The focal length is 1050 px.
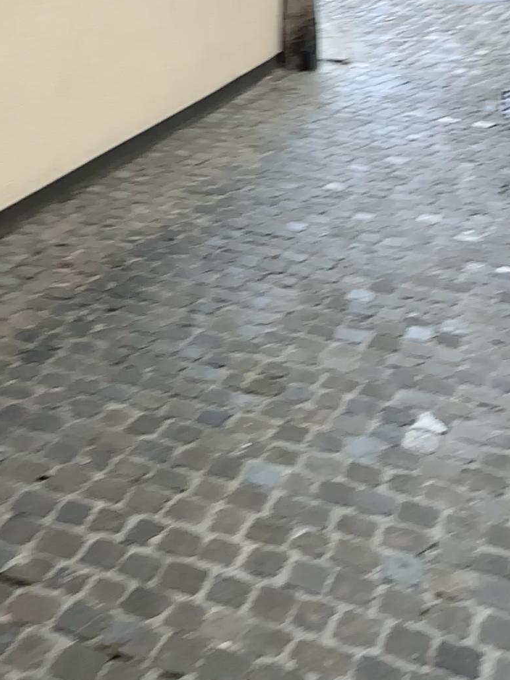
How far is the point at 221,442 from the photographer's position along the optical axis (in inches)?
108

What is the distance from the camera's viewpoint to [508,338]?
3.34 m

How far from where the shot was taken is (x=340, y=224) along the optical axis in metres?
4.15

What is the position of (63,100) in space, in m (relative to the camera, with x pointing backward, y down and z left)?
(-4.24, -0.97, 0.78)

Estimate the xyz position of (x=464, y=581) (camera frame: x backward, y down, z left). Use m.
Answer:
(-2.29, 0.52, -0.45)

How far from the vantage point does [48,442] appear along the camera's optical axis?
2.71 metres

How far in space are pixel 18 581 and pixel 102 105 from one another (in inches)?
109

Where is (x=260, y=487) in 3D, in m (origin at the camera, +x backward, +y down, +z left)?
(-2.58, 0.36, -0.01)

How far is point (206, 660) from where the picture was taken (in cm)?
205

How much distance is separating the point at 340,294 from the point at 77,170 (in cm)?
157

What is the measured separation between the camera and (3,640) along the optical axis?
2.08m

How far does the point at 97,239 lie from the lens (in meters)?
3.92

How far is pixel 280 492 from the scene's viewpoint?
2558mm

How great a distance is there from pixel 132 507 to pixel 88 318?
100cm

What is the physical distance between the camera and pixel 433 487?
2599 millimetres
